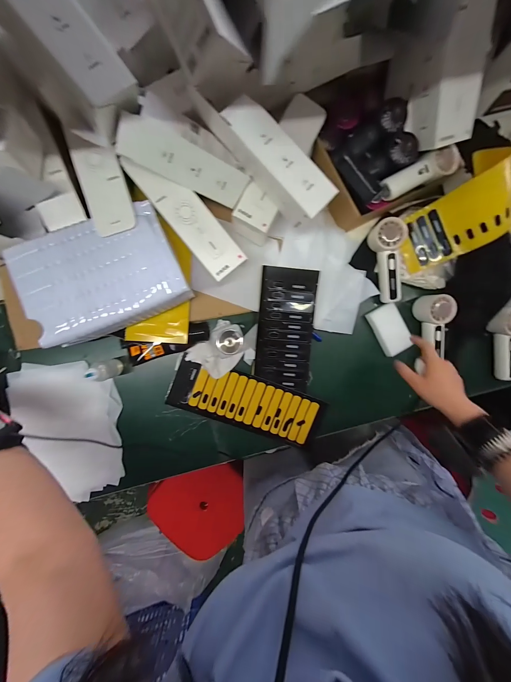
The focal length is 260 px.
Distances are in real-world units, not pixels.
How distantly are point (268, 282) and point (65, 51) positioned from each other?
0.375 meters

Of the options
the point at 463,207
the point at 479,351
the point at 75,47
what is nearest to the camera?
the point at 75,47

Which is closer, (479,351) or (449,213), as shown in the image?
(449,213)

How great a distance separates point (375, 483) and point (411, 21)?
0.696m

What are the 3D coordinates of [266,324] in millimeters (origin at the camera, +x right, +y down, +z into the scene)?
(21, -32, 504)

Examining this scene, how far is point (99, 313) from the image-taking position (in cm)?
39.0

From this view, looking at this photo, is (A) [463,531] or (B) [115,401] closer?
(A) [463,531]

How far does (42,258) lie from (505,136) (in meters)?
0.864

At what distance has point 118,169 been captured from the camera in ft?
1.304

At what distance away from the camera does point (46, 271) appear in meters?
0.384

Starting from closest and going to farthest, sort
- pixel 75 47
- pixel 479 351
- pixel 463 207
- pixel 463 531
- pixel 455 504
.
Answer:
pixel 75 47
pixel 463 531
pixel 455 504
pixel 463 207
pixel 479 351

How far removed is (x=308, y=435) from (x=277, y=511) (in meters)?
0.148

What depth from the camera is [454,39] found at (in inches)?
14.64

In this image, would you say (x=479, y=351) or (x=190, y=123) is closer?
(x=190, y=123)

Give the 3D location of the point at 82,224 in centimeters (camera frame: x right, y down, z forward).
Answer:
(-26.5, -17.9, 39.4)

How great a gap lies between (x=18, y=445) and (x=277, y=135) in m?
0.572

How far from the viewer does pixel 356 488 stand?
41.1 cm

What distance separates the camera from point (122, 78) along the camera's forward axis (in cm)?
30.4

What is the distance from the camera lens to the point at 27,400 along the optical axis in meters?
0.477

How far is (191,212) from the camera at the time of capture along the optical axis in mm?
414

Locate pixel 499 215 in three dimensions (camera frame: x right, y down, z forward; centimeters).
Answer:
(41.0, -21.0, 43.0)

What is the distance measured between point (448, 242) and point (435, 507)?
0.452m

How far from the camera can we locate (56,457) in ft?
1.518
